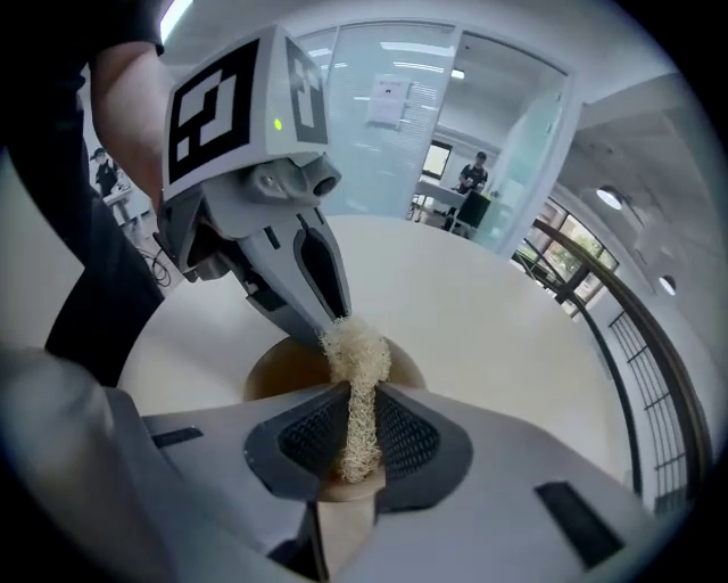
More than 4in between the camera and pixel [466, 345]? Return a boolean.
true

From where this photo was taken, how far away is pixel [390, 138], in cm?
106.4cm

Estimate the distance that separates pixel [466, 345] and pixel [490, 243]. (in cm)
170.6cm

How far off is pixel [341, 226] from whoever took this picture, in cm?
41.9cm

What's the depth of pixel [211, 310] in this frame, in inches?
7.1in

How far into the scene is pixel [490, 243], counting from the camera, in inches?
55.0in

